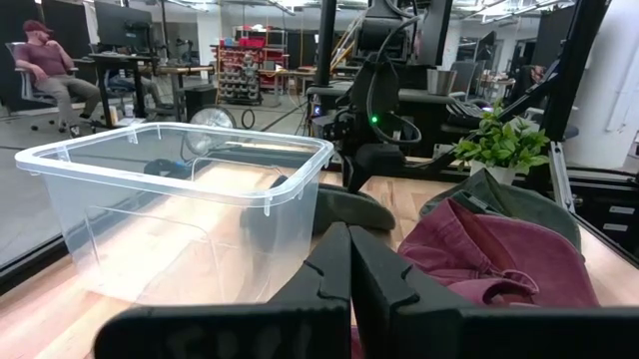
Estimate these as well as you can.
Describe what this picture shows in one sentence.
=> A gripper reaches over a wooden tabletop holding a clear bin, some maroon and olive caps and a potted plant, with robotic equipment and a seated person in a workshop-like room behind.
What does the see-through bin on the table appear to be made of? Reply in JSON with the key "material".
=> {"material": "clear plastic"}
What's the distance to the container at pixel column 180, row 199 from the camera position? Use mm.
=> 241
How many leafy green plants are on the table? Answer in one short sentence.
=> There is one leafy green plant on the table.
